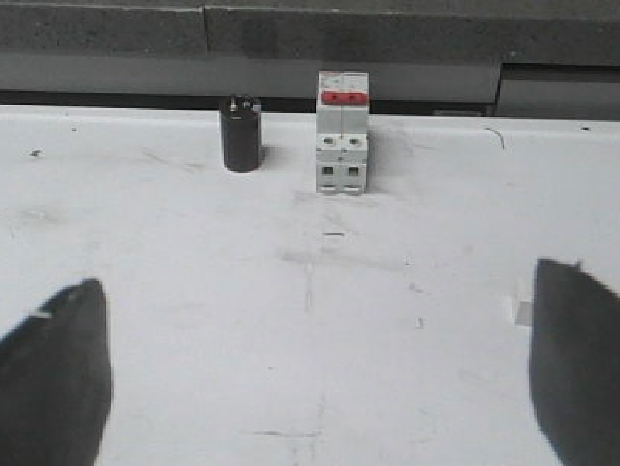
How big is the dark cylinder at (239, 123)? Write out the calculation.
True span ~ 5.7 cm
Opposite edges: (239, 96), (239, 172)
Span in pixels = 172 - 96 = 76 px
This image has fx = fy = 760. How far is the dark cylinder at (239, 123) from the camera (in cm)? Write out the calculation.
Distance from the camera = focal length * true span / span in pixels = 760 * 5.7 / 76 = 57.0 cm
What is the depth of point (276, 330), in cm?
44.9
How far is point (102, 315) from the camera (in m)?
0.113
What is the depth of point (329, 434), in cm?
39.7
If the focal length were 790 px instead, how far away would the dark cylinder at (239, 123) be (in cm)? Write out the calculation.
Distance from the camera = focal length * true span / span in pixels = 790 * 5.7 / 76 = 59.2 cm
